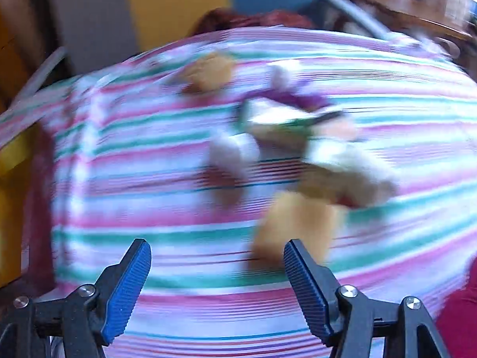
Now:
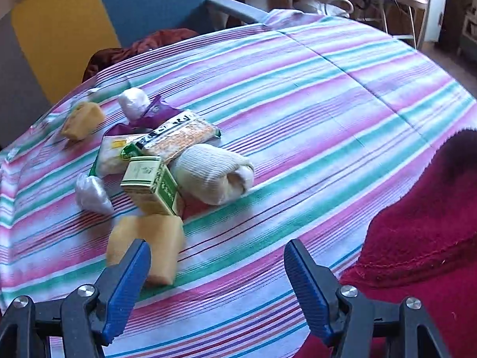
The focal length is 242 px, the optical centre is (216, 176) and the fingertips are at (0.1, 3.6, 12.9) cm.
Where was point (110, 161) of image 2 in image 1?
[267, 126]
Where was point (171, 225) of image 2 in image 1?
[331, 214]
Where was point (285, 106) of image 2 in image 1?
[415, 134]
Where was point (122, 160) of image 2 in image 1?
[278, 130]
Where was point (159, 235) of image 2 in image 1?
[321, 222]
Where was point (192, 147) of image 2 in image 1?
[350, 143]
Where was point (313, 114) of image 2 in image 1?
[436, 149]
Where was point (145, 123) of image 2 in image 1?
[291, 100]
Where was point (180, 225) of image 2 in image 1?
[334, 217]
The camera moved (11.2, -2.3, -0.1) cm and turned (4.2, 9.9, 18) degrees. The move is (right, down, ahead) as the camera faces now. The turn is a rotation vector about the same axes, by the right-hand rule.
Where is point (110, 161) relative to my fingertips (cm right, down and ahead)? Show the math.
Same point in image 1: (267, 126)
Lens distortion: too large to triangulate
Depth by eye ≈ 26.3 cm
Right of the camera ≈ -12.4 cm
Down from the camera ≈ -1.7 cm
From the fingertips = (right, down, depth) - fingertips = (-12.4, -1.7, 26.3) - (0.1, 3.6, 12.9) = (-12.5, -5.3, 13.4) cm
Is that point where the fingertips would close? no
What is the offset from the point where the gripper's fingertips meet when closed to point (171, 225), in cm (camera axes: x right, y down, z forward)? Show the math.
Same point in image 1: (331, 214)
Lens distortion: too large to triangulate
Depth by eye ≈ 20.0 cm
Right of the camera ≈ -3.9 cm
Down from the camera ≈ 4.1 cm
From the fingertips = (right, down, depth) - fingertips = (-3.9, 4.1, 20.0) - (0.1, 3.6, 12.9) = (-4.0, 0.5, 7.1) cm
Is that point where the fingertips would close? no
